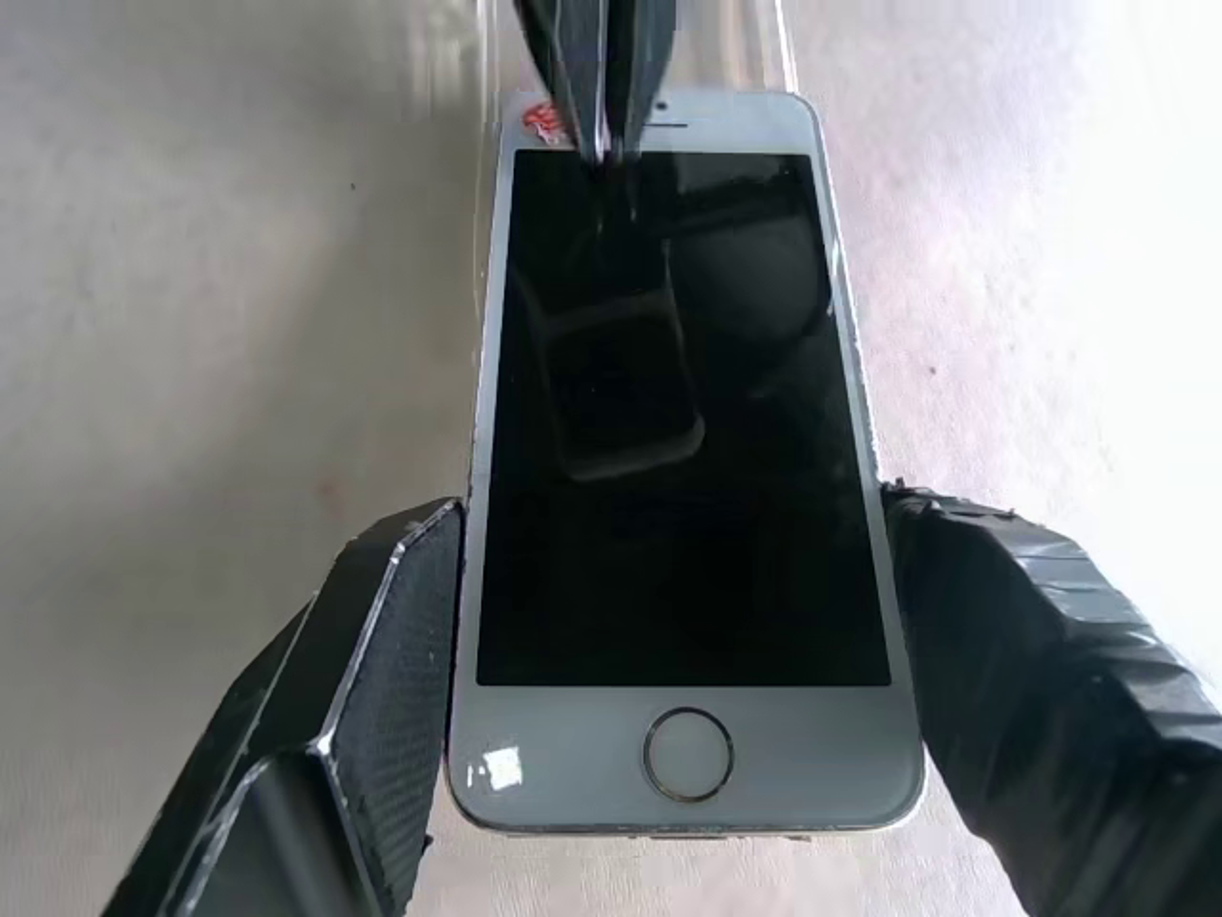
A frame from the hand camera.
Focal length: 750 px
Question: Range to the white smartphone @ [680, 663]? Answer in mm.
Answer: About 90 mm

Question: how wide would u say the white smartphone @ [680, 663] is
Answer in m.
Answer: About 0.053 m

